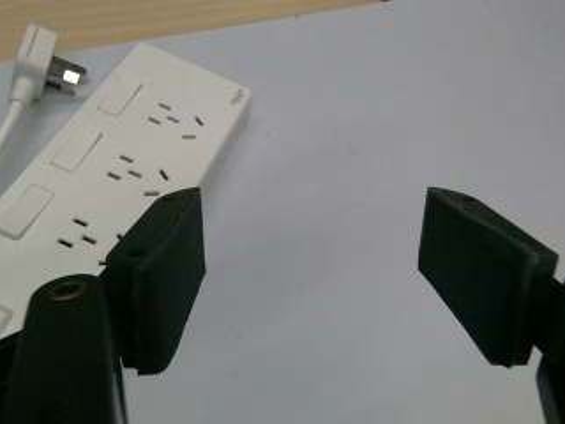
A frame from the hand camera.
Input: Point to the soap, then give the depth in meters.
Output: not visible
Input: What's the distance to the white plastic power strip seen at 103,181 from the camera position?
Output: 0.210 m
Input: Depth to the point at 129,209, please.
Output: 0.206 m
